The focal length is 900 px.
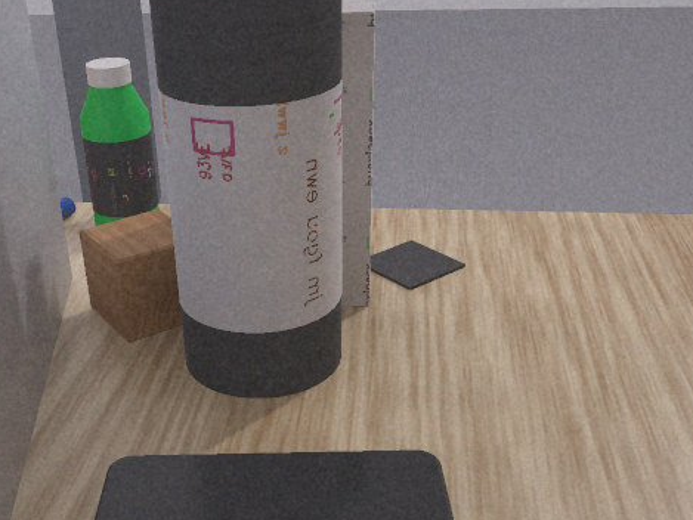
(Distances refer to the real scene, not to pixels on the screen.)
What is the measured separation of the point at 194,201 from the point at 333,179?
68 mm

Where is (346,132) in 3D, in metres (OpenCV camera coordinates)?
(-0.001, -0.070, 0.507)

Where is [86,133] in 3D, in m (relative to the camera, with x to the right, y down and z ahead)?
(-0.180, -0.088, 0.622)

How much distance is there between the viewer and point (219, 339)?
1.492 feet

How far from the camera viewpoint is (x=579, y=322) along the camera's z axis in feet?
1.768

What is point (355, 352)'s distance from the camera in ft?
1.667

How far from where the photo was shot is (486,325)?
21.08 inches

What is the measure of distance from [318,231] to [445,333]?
12.6cm

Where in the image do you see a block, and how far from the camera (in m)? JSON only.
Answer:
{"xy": [133, 274], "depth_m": 0.500}

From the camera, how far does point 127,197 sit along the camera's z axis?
0.637 meters

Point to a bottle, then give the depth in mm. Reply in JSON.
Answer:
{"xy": [117, 144], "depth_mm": 619}

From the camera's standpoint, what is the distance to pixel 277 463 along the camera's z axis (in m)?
0.406

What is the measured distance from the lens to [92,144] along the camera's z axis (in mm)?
622

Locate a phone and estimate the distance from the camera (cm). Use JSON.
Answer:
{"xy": [274, 517], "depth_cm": 37.4}

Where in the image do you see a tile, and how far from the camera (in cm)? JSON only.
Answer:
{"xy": [412, 265], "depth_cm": 60.1}

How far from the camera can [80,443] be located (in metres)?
0.430
